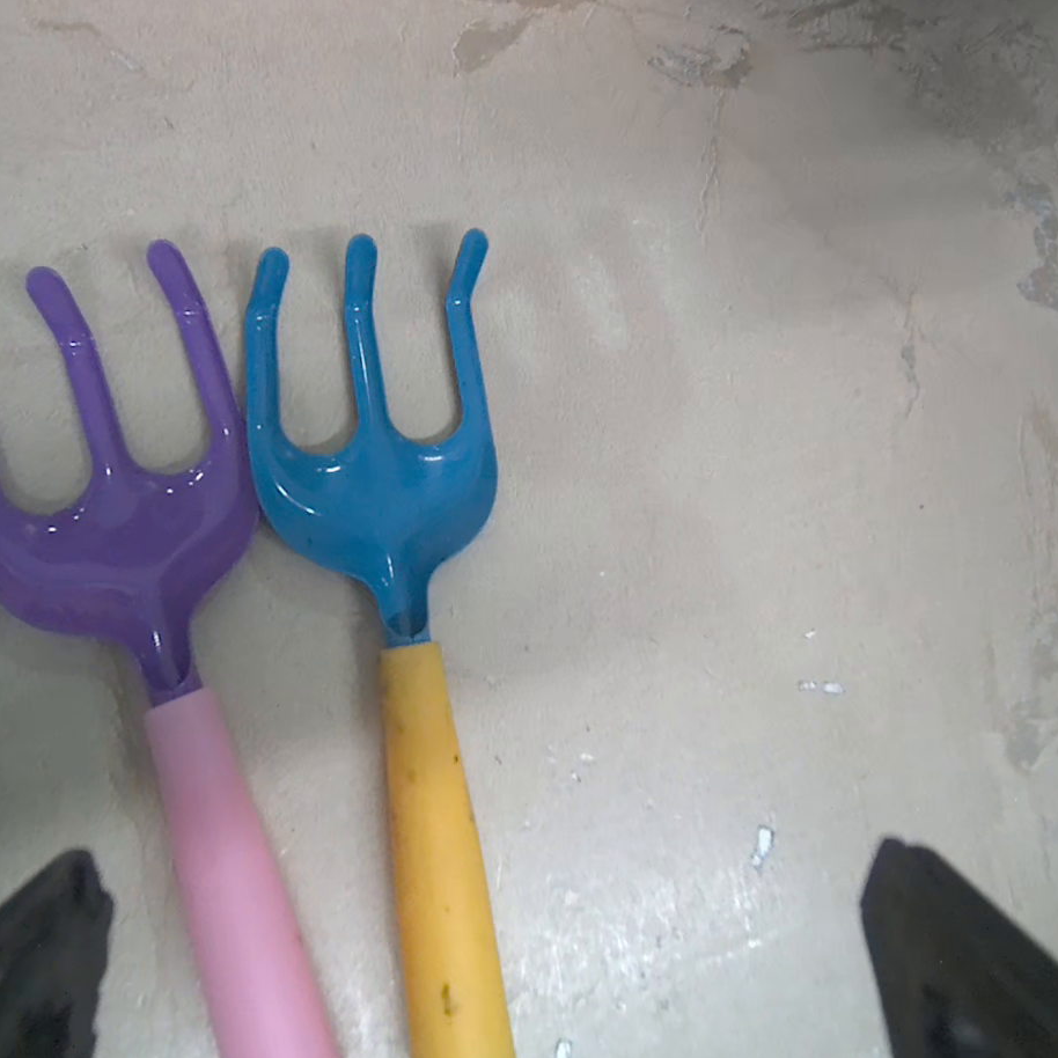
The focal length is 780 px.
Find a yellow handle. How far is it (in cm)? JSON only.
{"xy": [454, 974], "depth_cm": 18.7}
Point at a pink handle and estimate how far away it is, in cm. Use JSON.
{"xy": [269, 1027], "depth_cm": 17.5}
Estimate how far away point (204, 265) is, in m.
0.228
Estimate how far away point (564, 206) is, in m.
0.261
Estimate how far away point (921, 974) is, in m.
0.086
